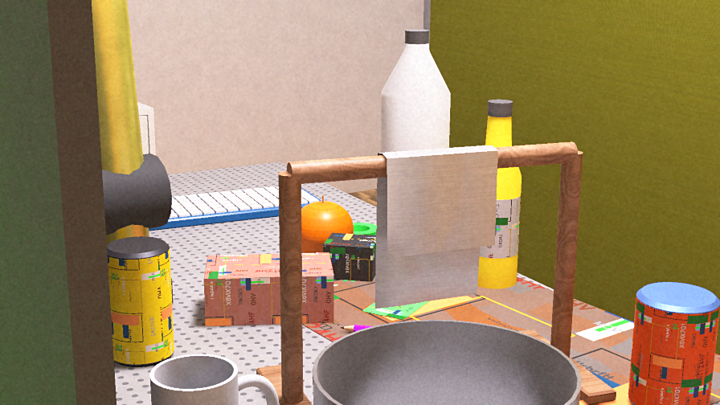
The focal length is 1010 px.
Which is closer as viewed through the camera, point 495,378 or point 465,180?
point 495,378

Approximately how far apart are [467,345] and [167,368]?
24.9 cm

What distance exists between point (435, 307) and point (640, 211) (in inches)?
21.53

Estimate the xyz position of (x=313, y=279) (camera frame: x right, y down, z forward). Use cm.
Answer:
(-5.2, 8.6, 113.4)

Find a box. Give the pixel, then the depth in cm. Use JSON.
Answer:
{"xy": [258, 289], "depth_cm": 113.1}

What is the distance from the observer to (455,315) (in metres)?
1.174

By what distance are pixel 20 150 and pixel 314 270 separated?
2.040ft

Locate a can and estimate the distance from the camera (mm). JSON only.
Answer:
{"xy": [141, 300], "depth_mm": 1011}

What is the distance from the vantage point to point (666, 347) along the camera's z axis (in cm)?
90.8

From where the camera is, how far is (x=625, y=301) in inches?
65.16

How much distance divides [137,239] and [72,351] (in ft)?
1.833

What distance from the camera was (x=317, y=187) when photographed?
1.754m

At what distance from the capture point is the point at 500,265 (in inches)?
49.35

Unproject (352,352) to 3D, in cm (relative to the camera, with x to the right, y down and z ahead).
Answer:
(-0.6, 12.2, 82.6)

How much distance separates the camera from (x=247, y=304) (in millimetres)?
1134

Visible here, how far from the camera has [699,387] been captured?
918 mm

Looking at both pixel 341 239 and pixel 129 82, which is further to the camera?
pixel 341 239

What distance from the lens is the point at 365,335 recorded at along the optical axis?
2.732 feet
